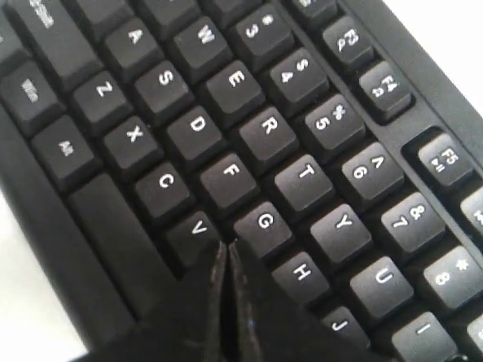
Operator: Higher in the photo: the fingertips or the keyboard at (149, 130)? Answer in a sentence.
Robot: The keyboard at (149, 130) is higher in the photo.
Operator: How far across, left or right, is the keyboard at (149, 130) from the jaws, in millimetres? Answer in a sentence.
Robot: The side-to-side move that centers the gripper on the keyboard is 25 mm left.
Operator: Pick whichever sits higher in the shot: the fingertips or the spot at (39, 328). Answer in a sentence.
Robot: In the shot, the fingertips appear higher than the spot at (39, 328).
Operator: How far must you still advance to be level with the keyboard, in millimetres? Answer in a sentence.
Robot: Looking down the gripper's axis, the fingertips are behind the keyboard by 30 mm.
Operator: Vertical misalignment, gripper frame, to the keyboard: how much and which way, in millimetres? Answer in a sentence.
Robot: The vertical component of the keyboard's offset from the gripper axis, in the wrist image, is 42 mm up.
